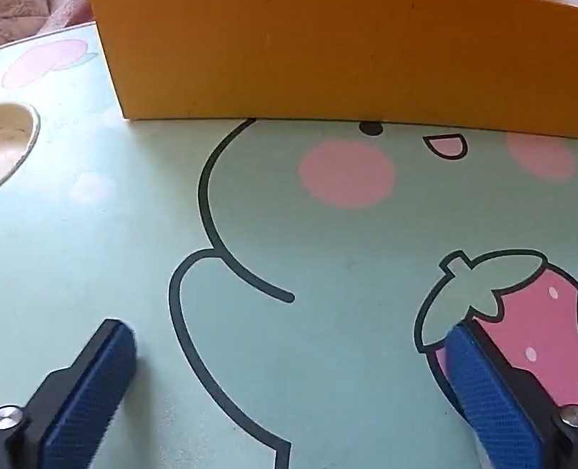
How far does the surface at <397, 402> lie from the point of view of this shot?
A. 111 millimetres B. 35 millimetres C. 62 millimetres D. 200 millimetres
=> A
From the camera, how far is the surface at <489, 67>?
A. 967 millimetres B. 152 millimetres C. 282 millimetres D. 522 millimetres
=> B
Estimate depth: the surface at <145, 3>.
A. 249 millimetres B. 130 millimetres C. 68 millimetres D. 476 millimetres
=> B
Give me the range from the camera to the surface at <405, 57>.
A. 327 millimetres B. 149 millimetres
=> B
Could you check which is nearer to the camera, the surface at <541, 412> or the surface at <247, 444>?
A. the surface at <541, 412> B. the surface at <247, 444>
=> A
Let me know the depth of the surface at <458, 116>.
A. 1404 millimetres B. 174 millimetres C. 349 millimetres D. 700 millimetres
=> B
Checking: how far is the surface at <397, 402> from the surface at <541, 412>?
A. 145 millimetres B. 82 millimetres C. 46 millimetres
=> C
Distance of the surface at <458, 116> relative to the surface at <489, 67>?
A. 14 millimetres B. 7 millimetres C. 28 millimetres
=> C
